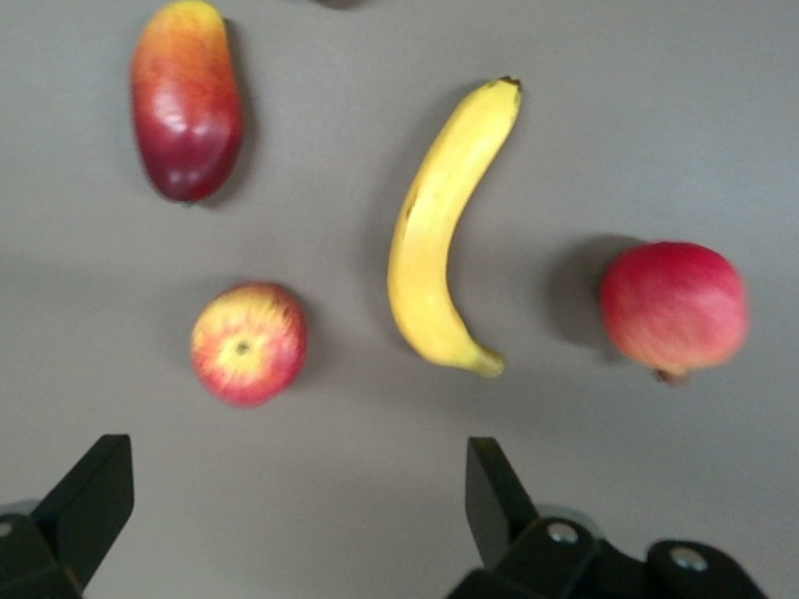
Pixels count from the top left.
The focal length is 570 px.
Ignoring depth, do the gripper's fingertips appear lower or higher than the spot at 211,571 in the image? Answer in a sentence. In the image, the gripper's fingertips appear higher than the spot at 211,571.
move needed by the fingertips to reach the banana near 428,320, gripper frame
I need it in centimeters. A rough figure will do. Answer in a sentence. The move that takes the tool tip to the banana near 428,320, in its own frame, is 7 cm right, 0 cm up and 19 cm forward.
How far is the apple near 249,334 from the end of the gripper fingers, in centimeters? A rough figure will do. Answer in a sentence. From the fingertips, the distance to the apple near 249,334 comes to 18 cm.
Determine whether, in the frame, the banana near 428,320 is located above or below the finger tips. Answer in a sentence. The banana near 428,320 appears above the finger tips in the frame.
